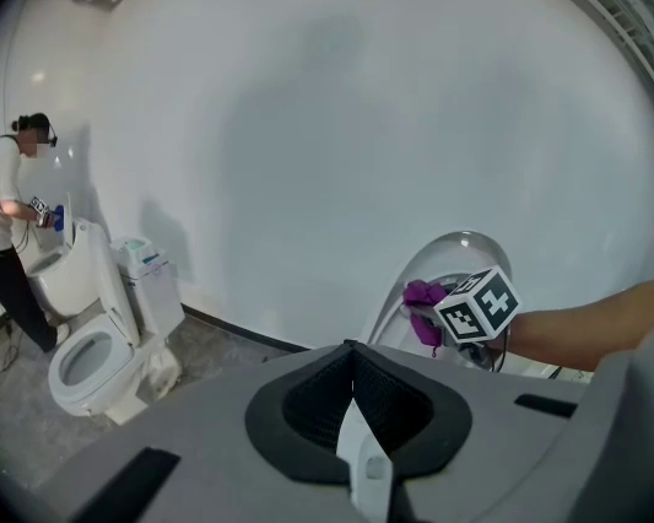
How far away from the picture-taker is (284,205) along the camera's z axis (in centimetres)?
72.6

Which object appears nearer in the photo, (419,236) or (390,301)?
(390,301)

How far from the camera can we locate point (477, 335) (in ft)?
0.582

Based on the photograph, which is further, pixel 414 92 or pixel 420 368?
pixel 414 92

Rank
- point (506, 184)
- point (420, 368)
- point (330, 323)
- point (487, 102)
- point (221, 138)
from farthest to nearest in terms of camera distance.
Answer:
point (330, 323), point (221, 138), point (506, 184), point (487, 102), point (420, 368)

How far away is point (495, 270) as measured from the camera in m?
0.175

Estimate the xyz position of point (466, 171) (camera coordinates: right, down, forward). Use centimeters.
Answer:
(50.0, -32.6, 52.0)

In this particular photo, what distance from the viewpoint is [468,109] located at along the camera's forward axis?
1.387ft

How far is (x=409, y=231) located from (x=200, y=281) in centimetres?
116.0

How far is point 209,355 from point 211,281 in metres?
0.455

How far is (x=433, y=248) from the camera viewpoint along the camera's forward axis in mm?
388

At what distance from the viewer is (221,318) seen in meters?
1.132

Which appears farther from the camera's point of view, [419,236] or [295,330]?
[295,330]

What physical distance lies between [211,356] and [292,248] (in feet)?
2.834

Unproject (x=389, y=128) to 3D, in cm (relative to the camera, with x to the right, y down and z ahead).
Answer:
(20.5, -45.5, 52.4)

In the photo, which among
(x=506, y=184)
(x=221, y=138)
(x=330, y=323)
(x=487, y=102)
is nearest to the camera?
(x=487, y=102)

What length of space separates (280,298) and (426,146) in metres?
0.925

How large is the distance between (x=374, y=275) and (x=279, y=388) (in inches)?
29.28

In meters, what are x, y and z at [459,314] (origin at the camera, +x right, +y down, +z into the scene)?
(0.163, 0.069, 0.195)

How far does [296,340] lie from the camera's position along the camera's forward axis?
1063 millimetres

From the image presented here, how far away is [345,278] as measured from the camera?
810 mm

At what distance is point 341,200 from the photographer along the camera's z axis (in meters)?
0.671

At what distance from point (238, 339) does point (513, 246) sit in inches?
63.30
